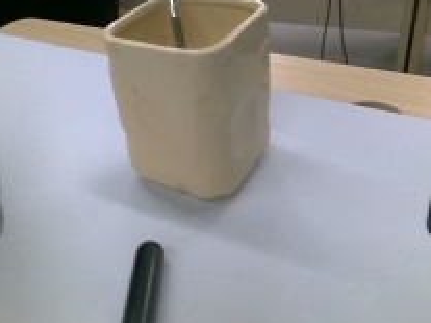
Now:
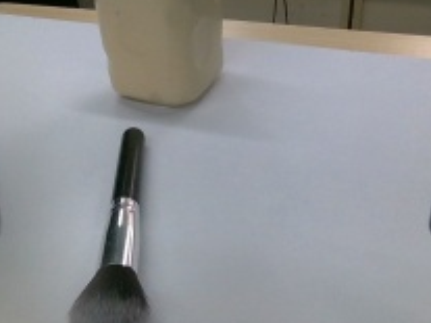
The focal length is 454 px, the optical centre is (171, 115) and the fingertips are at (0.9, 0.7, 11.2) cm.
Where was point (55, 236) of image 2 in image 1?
out of view
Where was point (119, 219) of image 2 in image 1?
out of view
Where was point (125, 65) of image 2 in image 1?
[146, 149]
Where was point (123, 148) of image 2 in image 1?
[136, 267]
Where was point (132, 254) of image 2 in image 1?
out of view
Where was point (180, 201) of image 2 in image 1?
out of view
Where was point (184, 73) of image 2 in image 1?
[218, 167]
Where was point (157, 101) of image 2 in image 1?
[184, 191]
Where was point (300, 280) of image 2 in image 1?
out of view
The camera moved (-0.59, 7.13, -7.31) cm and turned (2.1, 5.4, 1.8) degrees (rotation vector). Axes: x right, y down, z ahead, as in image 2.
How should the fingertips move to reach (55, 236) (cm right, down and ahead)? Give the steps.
In image 1: out of view, so can't triangulate
Depth by eye ≈ 25.7 cm
Right of the camera = (x - centre x) * depth / focal length = (55 - 171) * 25.7 / 454 = -6.6 cm
Down from the camera = (y - centre y) * depth / focal length = (236 - 115) * 25.7 / 454 = 6.8 cm
Offset = (right, down, depth) - fingertips = (-6.6, 6.8, 25.7) - (0.9, 0.7, 11.2) = (-7.5, 6.1, 14.5) cm
Between the fingers? no
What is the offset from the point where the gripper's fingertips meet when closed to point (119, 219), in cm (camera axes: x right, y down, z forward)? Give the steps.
In image 1: out of view, so can't triangulate
Depth by eye ≈ 24.2 cm
Right of the camera = (x - centre x) * depth / focal length = (119 - 171) * 24.2 / 454 = -2.8 cm
Down from the camera = (y - centre y) * depth / focal length = (219 - 115) * 24.2 / 454 = 5.5 cm
Offset = (right, down, depth) - fingertips = (-2.8, 5.5, 24.2) - (0.9, 0.7, 11.2) = (-3.7, 4.8, 13.0) cm
Between the fingers? no
